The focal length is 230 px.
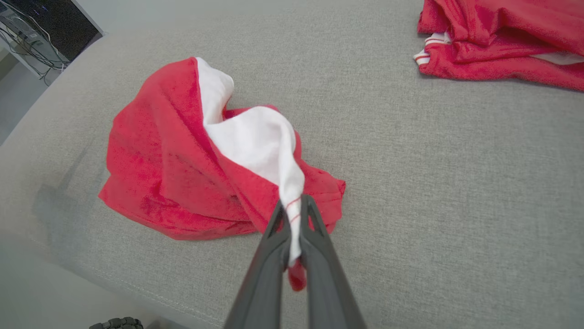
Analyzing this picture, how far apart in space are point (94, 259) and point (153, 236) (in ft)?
0.266

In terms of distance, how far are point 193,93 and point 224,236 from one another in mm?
116

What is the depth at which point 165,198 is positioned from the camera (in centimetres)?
17.8

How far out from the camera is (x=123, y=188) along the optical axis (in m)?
0.179

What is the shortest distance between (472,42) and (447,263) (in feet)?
0.667

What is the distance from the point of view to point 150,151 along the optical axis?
17.4cm

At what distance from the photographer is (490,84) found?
8.02 inches

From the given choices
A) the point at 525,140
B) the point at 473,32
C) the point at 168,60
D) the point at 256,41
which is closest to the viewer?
the point at 525,140

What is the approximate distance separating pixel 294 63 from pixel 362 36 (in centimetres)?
9.0

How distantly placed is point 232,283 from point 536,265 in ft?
0.738

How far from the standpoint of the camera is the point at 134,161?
18.4cm

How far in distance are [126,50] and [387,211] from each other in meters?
0.531

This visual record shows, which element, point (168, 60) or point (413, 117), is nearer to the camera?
point (413, 117)

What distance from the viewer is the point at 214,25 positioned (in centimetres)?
37.8

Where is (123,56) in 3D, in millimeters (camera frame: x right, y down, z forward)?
(-307, -231, 400)

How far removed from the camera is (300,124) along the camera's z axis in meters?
0.227

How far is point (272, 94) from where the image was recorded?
0.254m

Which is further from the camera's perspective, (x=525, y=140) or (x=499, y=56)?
(x=499, y=56)

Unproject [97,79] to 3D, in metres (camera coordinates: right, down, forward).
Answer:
(-0.338, -0.179, 0.379)

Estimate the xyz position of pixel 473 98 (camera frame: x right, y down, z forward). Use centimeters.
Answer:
(16.7, -7.7, 20.1)

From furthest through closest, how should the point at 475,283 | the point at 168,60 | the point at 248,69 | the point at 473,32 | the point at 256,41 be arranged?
1. the point at 168,60
2. the point at 256,41
3. the point at 248,69
4. the point at 473,32
5. the point at 475,283

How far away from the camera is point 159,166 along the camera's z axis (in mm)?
178
